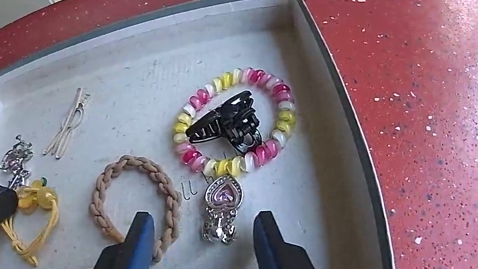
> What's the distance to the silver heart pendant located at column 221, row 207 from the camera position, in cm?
14.0 cm
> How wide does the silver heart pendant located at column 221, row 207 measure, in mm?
16 mm
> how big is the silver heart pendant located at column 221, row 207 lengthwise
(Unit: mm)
31 mm
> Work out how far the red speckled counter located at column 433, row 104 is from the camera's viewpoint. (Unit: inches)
5.7 in
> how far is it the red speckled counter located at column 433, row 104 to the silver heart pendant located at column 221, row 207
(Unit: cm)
14.2 cm
